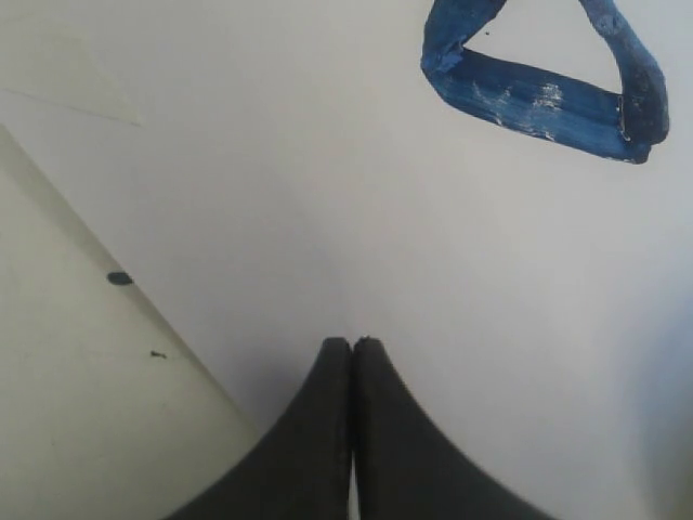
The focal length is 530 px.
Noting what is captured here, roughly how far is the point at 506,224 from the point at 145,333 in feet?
0.344

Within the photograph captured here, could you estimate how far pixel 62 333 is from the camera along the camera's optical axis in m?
0.110

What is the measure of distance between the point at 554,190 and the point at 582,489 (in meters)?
0.088

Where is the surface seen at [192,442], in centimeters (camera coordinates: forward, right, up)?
(11.5, -3.3, -4.4)

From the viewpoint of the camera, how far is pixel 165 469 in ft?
0.367

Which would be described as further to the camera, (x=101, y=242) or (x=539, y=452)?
(x=539, y=452)

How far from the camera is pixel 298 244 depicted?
132 millimetres

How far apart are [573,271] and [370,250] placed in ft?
0.230

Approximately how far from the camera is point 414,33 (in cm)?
16.5

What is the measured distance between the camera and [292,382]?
0.126 m

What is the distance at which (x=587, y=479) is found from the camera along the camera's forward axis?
0.500 ft

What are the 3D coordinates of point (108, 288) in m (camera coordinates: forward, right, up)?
(0.115, -0.051, -0.011)

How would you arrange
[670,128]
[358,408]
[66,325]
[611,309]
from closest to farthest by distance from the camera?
[358,408]
[66,325]
[611,309]
[670,128]

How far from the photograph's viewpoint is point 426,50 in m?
0.165

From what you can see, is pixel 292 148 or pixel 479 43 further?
pixel 479 43

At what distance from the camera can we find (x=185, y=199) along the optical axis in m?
0.124

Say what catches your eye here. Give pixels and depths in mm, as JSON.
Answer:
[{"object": "paper", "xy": [325, 217], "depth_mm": 137}, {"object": "triangle", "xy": [541, 93], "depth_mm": 182}]

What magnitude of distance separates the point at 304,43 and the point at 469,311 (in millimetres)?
87
